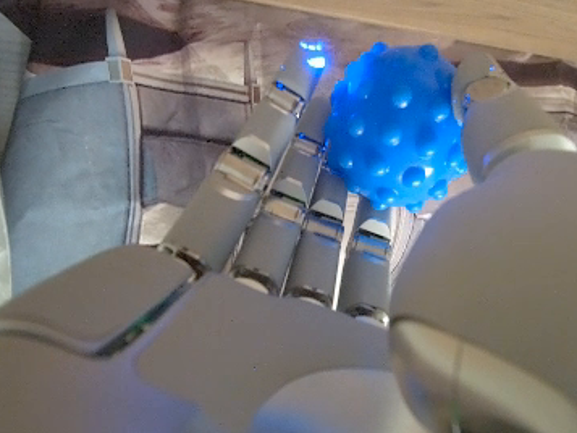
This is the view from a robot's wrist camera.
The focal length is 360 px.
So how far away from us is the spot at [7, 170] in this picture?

approximately 47.0 cm

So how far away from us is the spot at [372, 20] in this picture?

approximately 43.8 cm

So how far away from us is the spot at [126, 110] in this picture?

approximately 49.8 cm

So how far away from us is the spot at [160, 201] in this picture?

approximately 52.8 cm

